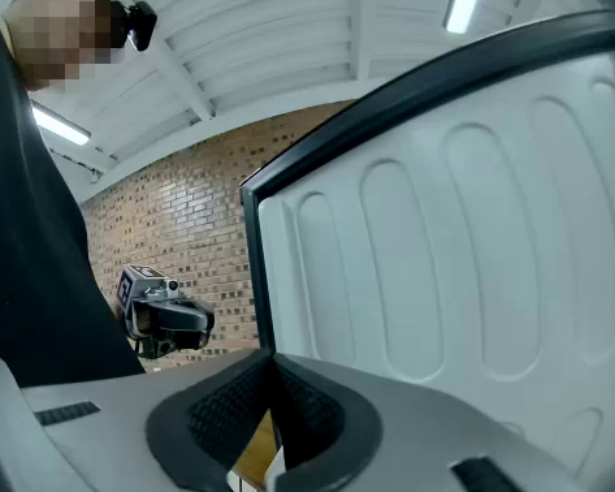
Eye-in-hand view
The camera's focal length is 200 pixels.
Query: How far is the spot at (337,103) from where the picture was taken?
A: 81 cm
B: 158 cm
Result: B
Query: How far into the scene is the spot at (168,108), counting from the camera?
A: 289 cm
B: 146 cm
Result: B
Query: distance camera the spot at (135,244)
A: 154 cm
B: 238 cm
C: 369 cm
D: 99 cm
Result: A
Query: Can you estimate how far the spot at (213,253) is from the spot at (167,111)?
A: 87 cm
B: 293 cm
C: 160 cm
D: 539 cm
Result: C
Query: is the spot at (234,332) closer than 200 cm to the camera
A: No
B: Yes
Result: B
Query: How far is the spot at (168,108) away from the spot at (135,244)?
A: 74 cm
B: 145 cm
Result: B
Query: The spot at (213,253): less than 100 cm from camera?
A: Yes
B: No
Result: B
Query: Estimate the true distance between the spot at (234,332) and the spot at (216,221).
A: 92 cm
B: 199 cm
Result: A
